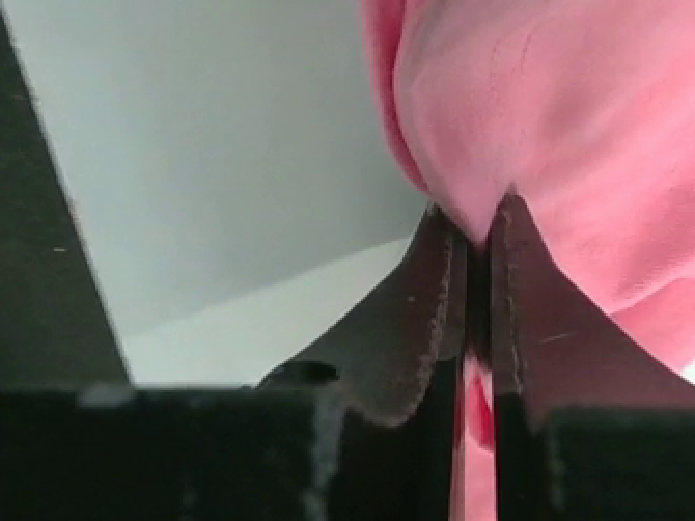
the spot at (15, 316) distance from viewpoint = 133mm
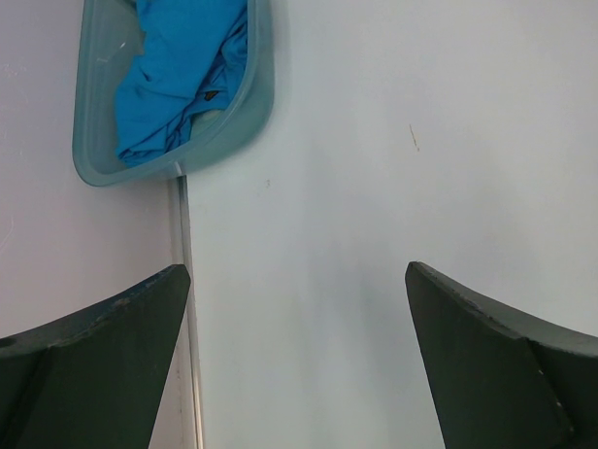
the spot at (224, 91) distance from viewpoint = 401mm
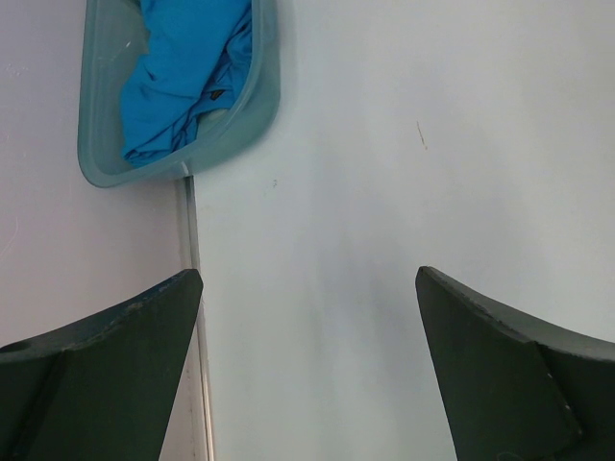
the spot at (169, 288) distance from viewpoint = 121mm
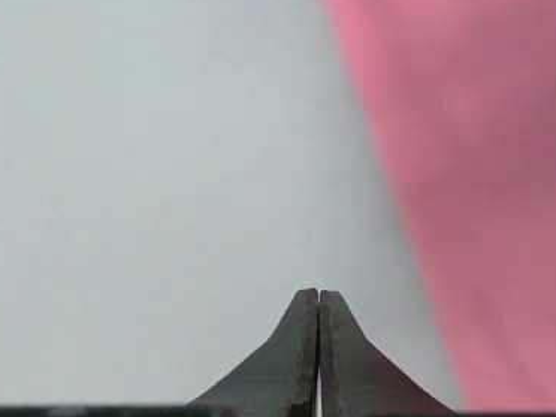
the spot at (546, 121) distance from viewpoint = 179mm
